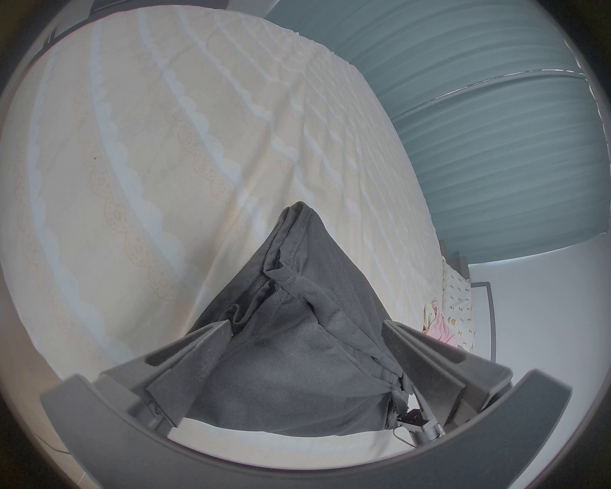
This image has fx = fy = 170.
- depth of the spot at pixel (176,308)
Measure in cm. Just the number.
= 9
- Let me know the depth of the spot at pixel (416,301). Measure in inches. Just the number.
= 18
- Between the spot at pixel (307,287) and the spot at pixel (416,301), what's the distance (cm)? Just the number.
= 48
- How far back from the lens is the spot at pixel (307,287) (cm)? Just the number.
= 15
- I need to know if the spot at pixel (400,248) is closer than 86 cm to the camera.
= Yep.
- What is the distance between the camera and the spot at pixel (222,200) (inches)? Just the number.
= 5
